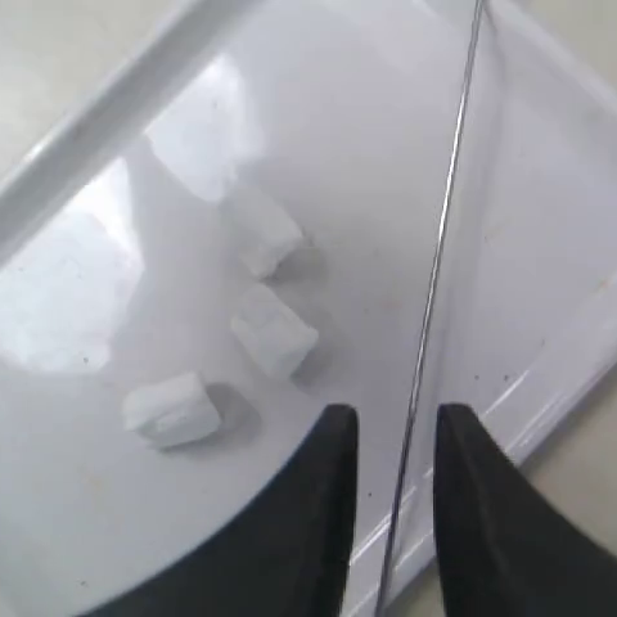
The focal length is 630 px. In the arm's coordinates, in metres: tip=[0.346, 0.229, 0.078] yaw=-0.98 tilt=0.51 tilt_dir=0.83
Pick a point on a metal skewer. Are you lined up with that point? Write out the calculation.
Metal skewer: pixel (390, 566)
Spot straight below the gripper: (429, 415)
Offset right in the image ≈ -0.012 m
Offset up in the image ≈ -0.047 m
Image right, in the arm's axes = (cos(yaw), sin(yaw)) = (cos(-0.98), sin(-0.98)) = (0.557, -0.830)
Image up, in the arm's axes = (-sin(yaw), cos(yaw)) = (0.830, 0.557)
Move = offset right × image right + offset up × image up = -0.012 × (0.557, -0.830) + (-0.047) × (0.830, 0.557) = (-0.046, -0.016) m
Goal = tip + move = (0.346, 0.229) + (-0.046, -0.016) = (0.300, 0.213) m
Distance to move = √((-0.046)² + (-0.016)²) = 0.049 m
Lined up (within 0.02 m)? 0.049 ≥ 0.02, so no
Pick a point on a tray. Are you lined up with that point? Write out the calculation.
Tray: pixel (318, 103)
Spot straight below the gripper: (429, 415)
Offset right in the image ≈ -0.042 m
Offset up in the image ≈ 0.110 m
Image right, in the arm's axes = (cos(yaw), sin(yaw)) = (cos(-0.98), sin(-0.98)) = (0.557, -0.830)
Image up, in the arm's axes = (-sin(yaw), cos(yaw)) = (0.830, 0.557)
Move = offset right × image right + offset up × image up = -0.042 × (0.557, -0.830) + 0.110 × (0.830, 0.557) = (0.068, 0.096) m
Goal = tip + move = (0.346, 0.229) + (0.068, 0.096) = (0.414, 0.325) m
Distance to move = √(0.068² + 0.096²) = 0.118 m
Lined up (within 0.02 m)? 0.118 ≥ 0.02, so no
